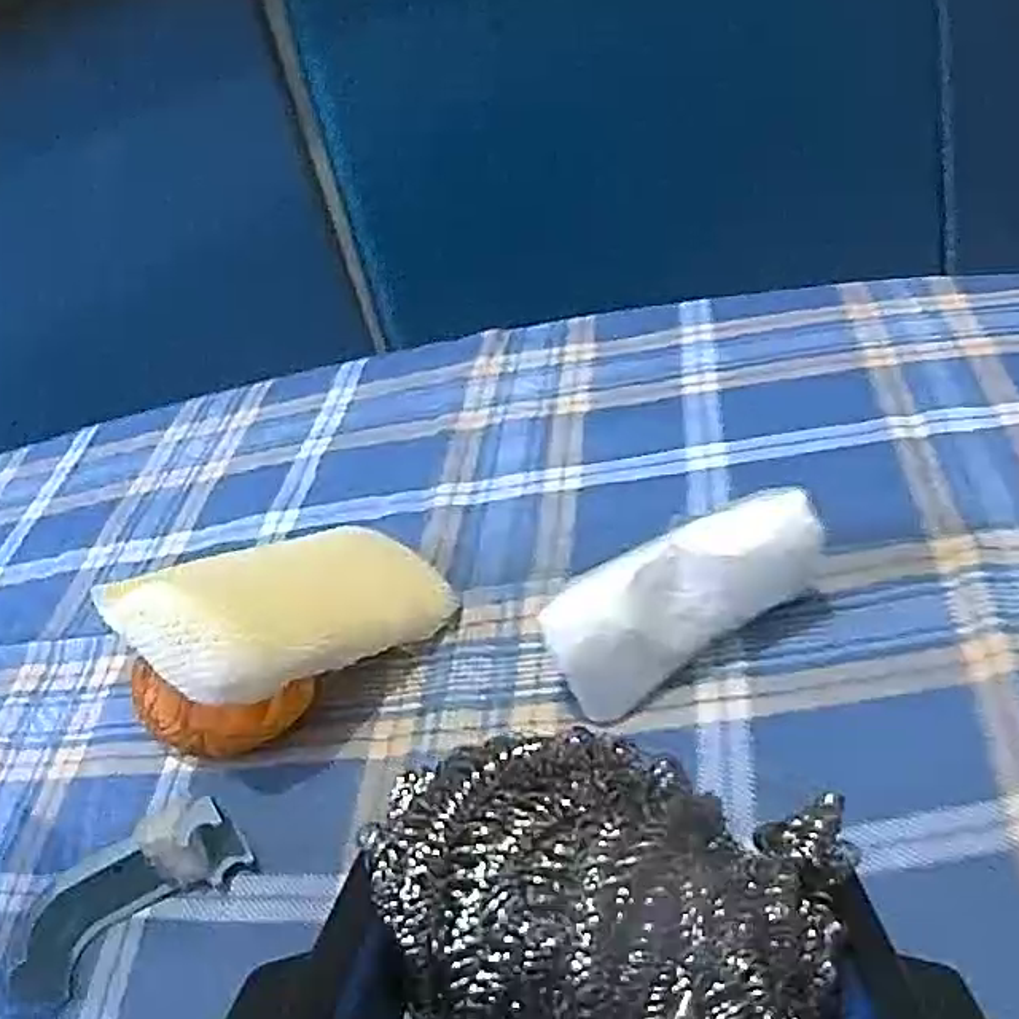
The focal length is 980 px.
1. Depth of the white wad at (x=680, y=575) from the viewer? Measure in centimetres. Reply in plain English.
Seen from the camera, the white wad at (x=680, y=575) lies at a depth of 23.1 centimetres.
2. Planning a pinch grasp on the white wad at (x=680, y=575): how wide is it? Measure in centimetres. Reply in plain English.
The breadth of the white wad at (x=680, y=575) is about 3.0 centimetres.
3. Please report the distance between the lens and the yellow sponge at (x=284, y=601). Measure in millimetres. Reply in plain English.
The z-distance from the camera to the yellow sponge at (x=284, y=601) is 234 millimetres.
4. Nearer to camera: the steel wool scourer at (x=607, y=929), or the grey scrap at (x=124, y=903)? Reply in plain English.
Comparing the steel wool scourer at (x=607, y=929) and the grey scrap at (x=124, y=903), the smaller distance from the camera belongs to the steel wool scourer.
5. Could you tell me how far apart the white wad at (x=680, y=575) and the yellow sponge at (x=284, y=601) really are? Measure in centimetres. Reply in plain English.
Measured in 3D, the distance from the white wad at (x=680, y=575) to the yellow sponge at (x=284, y=601) is 9.8 centimetres.
